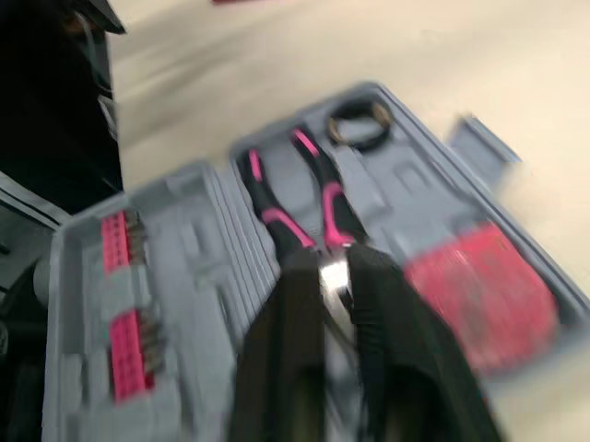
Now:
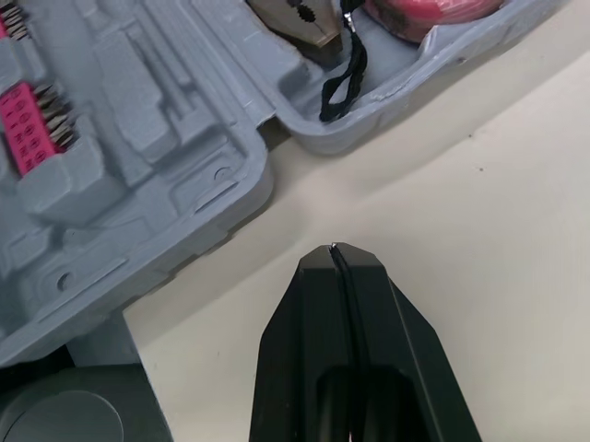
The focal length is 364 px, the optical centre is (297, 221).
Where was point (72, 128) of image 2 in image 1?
[161, 358]
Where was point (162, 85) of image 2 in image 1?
[238, 347]
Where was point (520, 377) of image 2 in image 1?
out of view
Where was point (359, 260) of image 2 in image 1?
out of view
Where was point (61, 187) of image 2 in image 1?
[144, 427]
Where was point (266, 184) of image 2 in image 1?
out of view
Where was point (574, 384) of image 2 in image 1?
out of view
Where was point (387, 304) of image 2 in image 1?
on the gripper
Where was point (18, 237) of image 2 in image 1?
out of view
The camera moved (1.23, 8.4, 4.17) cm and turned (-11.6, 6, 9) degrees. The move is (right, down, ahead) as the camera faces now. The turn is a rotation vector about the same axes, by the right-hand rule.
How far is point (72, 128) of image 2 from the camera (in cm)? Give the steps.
Same point in image 1: (161, 358)
Lens distortion: small
Corrected for the turn = (161, 358) rotated by (11.6, -6, -9) degrees = (143, 305)
Parallax in y = 305 - 128 = 177 px
Pixels from centre = 305 - 221 = 84 px
Depth = (focal length × move down - pixels from centre × move ahead) / parallax = (364 × 8.4 - 84 × 4.17) / 177 = (3057.6 - 350.28) / 177 = 2707.32 / 177 = 15.3 cm
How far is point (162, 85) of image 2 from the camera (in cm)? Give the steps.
Same point in image 1: (238, 347)
Lens distortion: small
Corrected for the turn = (238, 347) rotated by (11.6, -6, -9) degrees = (216, 281)
Parallax in y = 281 - 85 = 196 px
Pixels from centre = 281 - 221 = 60 px
Depth = (focal length × move down - pixels from centre × move ahead) / parallax = (364 × 8.4 - 60 × 4.17) / 196 = (3057.6 - 250.2) / 196 = 2807.4 / 196 = 14.3 cm
